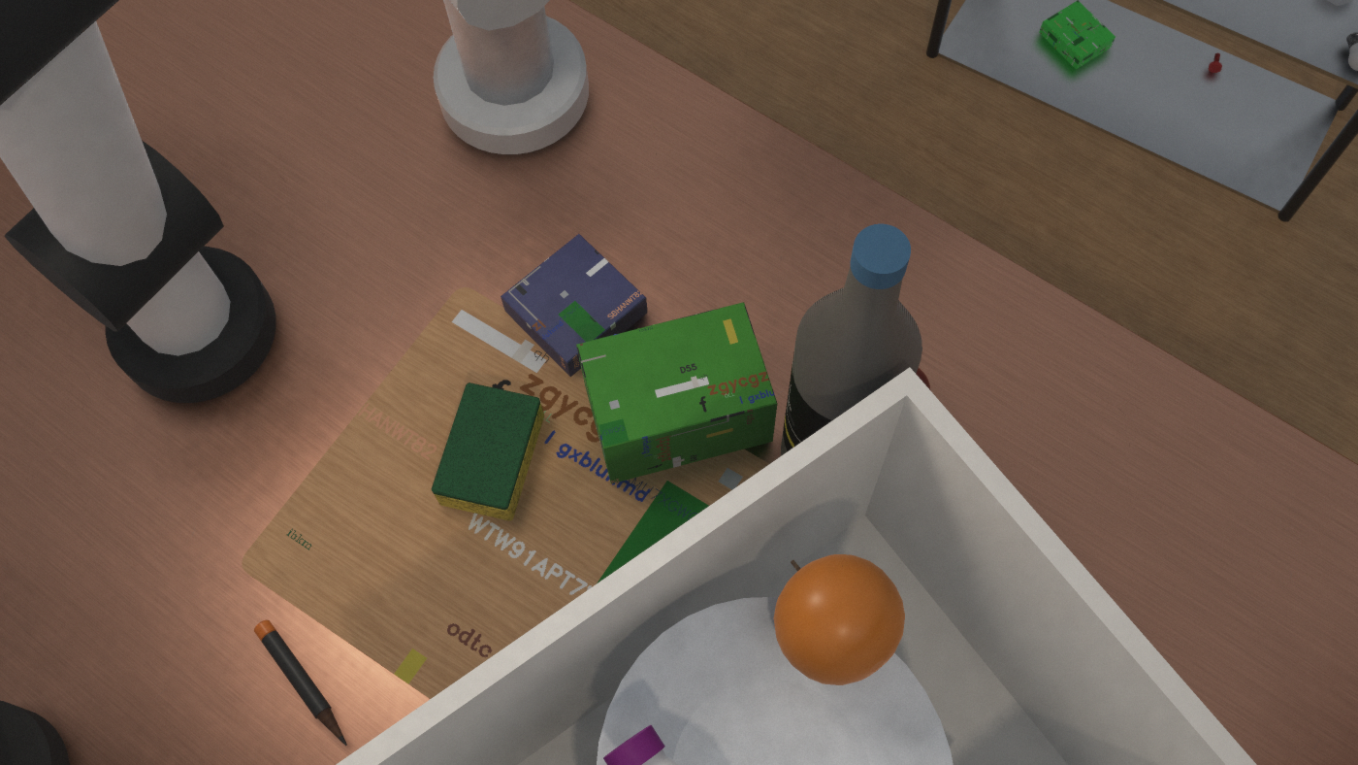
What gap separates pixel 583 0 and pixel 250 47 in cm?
104.2

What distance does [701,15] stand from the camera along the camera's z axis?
2.071 metres

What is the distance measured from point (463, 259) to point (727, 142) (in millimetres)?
236

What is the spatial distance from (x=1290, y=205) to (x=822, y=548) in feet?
4.162

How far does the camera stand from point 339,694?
0.895m

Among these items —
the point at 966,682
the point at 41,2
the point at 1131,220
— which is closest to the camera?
the point at 41,2

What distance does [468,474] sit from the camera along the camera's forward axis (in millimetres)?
923

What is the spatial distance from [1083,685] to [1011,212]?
125.7 cm

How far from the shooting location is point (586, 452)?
962mm

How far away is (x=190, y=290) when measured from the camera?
913 mm

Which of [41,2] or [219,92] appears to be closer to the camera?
[41,2]

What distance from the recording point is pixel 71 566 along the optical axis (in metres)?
0.936

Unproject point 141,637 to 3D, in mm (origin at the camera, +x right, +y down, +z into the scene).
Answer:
(-376, 178, 914)

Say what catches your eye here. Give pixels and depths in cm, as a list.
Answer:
- sponge [488,451]: 93.0 cm
- bottle [853,337]: 74.1 cm

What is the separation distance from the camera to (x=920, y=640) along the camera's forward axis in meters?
0.899

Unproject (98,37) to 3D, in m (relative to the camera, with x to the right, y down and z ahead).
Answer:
(-0.270, -0.160, 0.607)

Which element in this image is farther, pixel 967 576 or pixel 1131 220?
pixel 1131 220

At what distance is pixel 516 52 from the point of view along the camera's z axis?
993 mm
